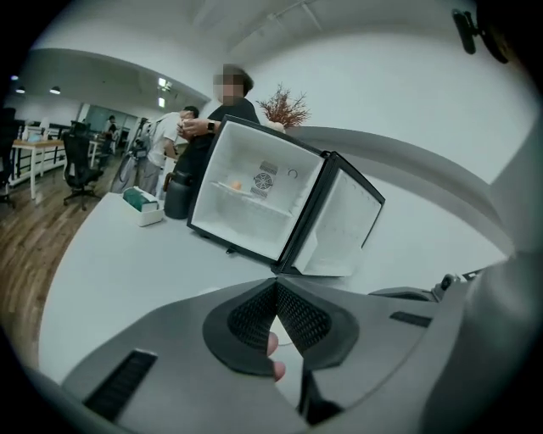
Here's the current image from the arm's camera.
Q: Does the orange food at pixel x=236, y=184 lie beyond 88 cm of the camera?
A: No
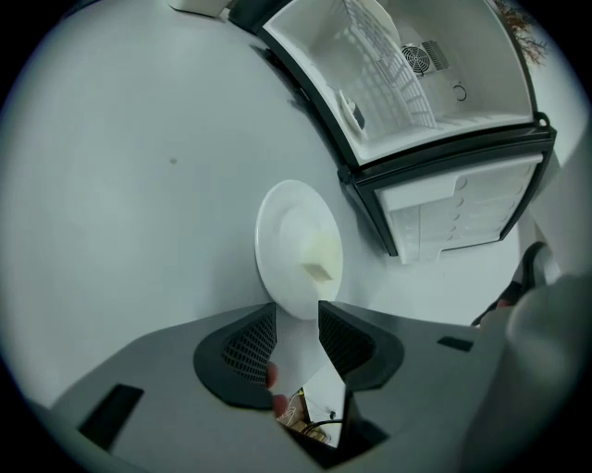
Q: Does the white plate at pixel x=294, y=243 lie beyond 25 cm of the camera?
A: No
